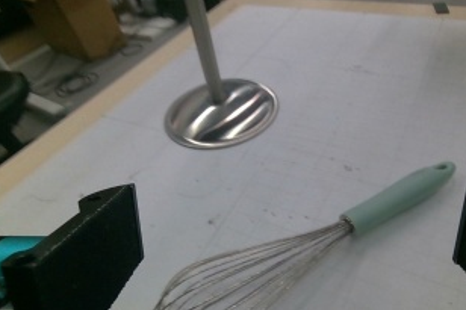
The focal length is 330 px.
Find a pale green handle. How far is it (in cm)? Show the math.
Position in the image: (415, 188)
Edges: (393, 183), (407, 208)
Size in pixels = √((407 − 393)² + (208 − 183)²) = 29 px
True size ≈ 2.4 cm
Depth = focal length × true size ÷ size in pixels = 330 × 2.4 ÷ 29 = 27.3 cm
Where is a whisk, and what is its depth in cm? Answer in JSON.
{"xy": [223, 291], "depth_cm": 25.9}
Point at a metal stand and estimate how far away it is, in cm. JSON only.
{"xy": [223, 112], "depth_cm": 41.0}
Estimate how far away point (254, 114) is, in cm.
40.5
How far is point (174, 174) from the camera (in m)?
0.355
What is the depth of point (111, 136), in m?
0.415
